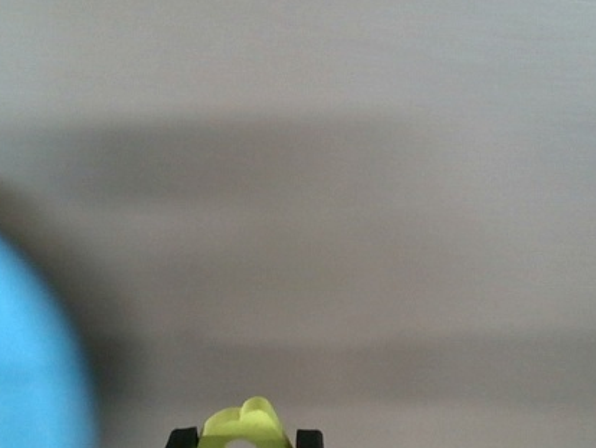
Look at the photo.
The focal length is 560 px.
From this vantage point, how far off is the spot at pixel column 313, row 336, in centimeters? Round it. 22
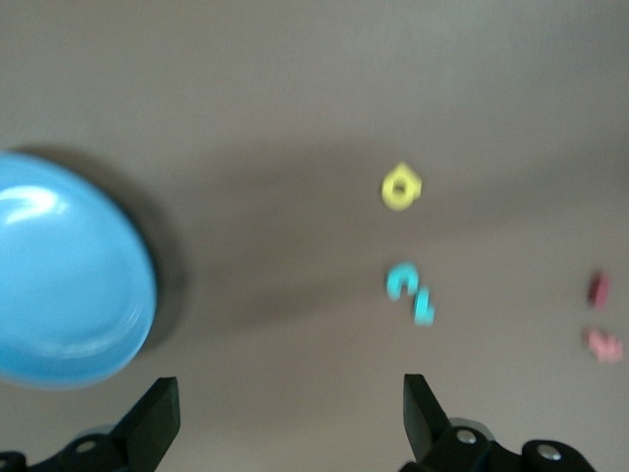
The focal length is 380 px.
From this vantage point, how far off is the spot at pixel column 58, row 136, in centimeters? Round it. 28
